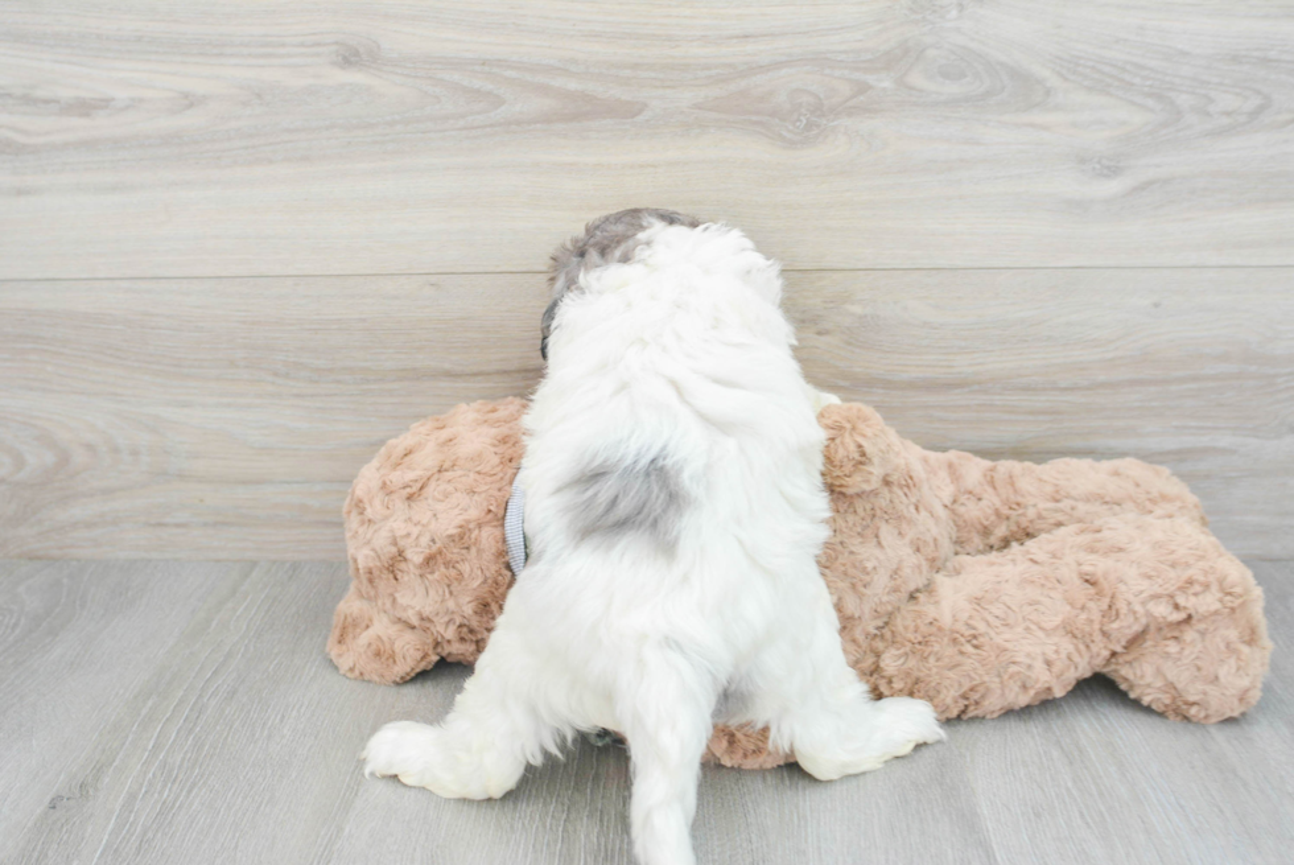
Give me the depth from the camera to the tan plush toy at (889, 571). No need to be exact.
54 centimeters.
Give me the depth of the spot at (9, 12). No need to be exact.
59 centimeters.
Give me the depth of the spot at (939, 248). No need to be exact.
61 centimeters.
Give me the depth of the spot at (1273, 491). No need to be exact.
66 centimeters.
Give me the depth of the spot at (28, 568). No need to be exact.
70 centimeters.
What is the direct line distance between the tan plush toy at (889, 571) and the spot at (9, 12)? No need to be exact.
48 centimeters.
